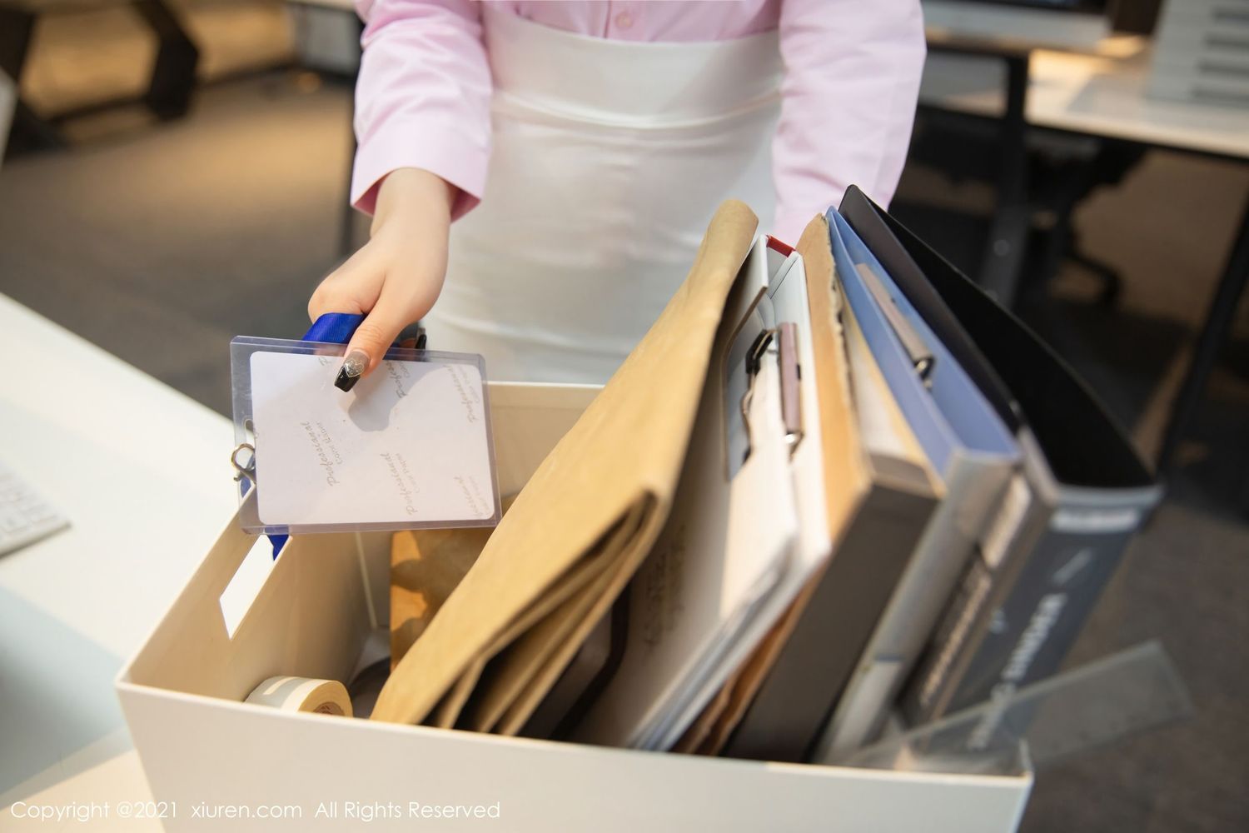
depth from camera for the brown paper folder at (574,516) -> About 18.9 inches
Is the clear plastic badge holder at (360,441) further away from the camera than the metal clip on clipboard at (787,381)? -> Yes
Which would the camera see as farther away: the surface at (273,622) or the surface at (956,707)? -> The surface at (273,622)
What's the 3D distance the clear plastic badge holder at (360,441) to the metal clip on clipboard at (787,381)? -> About 9.4 inches
